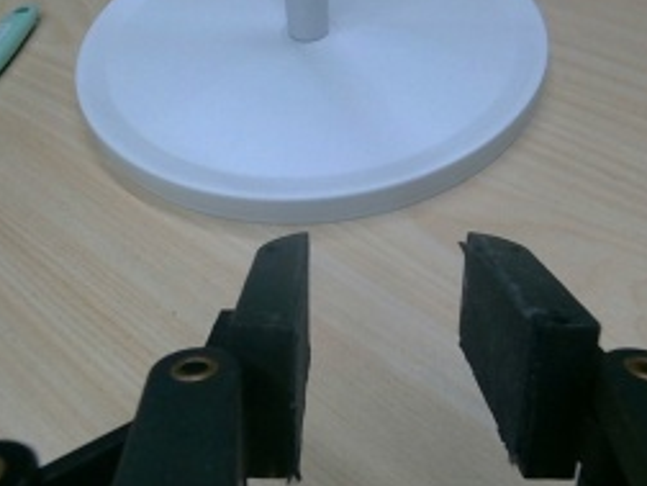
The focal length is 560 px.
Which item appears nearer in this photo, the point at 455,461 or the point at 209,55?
the point at 455,461

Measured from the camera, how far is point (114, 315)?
0.18m

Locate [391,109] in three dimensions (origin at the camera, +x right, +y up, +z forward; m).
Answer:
(0.027, 0.052, 0.217)

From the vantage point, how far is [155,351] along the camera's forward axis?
0.17 m

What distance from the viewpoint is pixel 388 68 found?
0.23m

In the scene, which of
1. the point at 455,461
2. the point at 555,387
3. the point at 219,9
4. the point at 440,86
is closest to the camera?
the point at 555,387

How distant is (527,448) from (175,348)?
0.12m

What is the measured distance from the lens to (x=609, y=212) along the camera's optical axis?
192mm

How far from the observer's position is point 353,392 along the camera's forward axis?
16.0cm

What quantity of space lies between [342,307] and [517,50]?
0.451 feet

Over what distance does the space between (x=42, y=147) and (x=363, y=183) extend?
0.14 metres

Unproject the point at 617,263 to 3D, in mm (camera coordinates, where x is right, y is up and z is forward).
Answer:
(96, -7, 179)

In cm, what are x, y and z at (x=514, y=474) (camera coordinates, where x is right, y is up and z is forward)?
(5.0, -6.0, 14.3)

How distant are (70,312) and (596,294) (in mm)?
169

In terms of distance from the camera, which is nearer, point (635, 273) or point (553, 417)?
point (553, 417)

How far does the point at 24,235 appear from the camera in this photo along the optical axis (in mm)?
206

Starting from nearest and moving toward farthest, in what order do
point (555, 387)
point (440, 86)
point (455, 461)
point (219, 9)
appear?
point (555, 387), point (455, 461), point (440, 86), point (219, 9)

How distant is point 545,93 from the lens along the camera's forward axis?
0.23 metres

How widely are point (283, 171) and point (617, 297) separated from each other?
0.12 metres

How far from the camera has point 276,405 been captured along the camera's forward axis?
0.242 ft

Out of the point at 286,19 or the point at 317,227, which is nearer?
the point at 317,227

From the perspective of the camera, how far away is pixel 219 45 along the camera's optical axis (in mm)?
251
